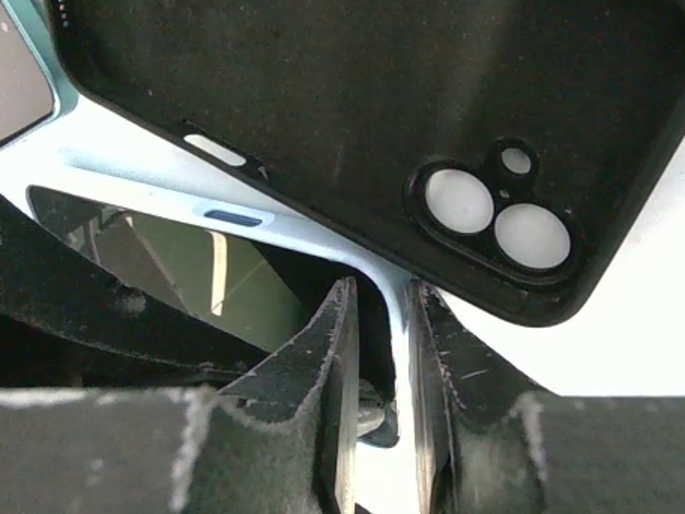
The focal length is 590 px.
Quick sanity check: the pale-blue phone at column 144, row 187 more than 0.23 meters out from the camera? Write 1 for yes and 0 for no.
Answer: 0
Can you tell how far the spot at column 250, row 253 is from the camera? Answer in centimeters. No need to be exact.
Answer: 17 centimeters
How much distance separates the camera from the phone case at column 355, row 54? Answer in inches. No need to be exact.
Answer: 5 inches
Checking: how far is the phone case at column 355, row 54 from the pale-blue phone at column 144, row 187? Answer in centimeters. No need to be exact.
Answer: 9 centimeters
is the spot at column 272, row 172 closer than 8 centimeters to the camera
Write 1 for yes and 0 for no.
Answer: 0
